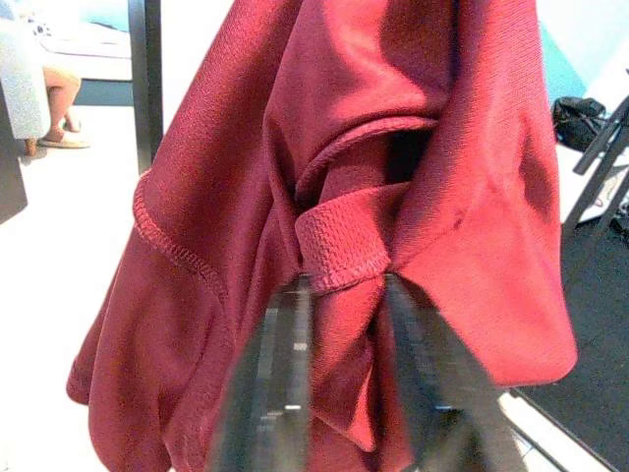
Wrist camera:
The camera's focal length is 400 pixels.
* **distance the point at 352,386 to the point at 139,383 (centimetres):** 10.8
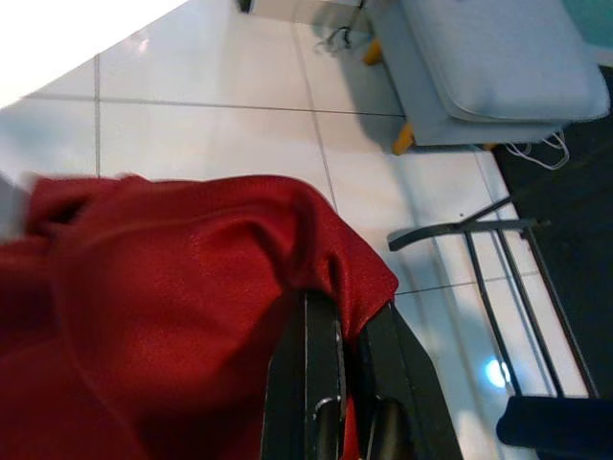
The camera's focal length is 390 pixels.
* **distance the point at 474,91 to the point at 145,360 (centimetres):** 87.7
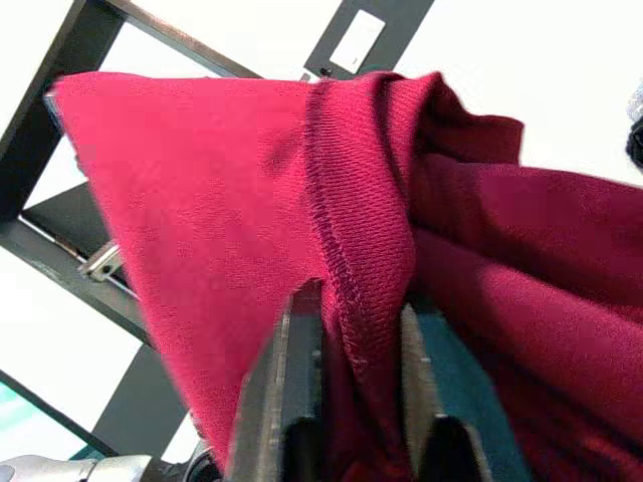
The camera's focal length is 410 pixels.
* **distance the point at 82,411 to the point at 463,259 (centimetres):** 124.6
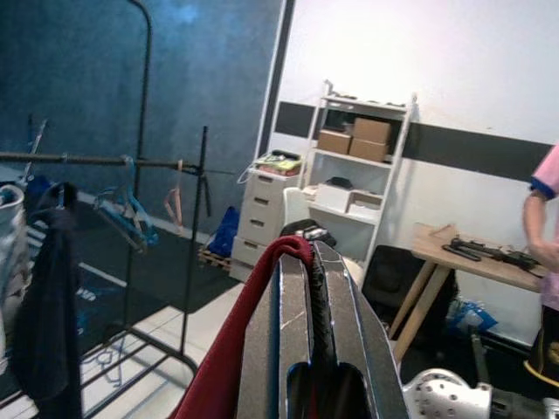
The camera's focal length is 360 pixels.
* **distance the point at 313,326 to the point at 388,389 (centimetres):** 2.0
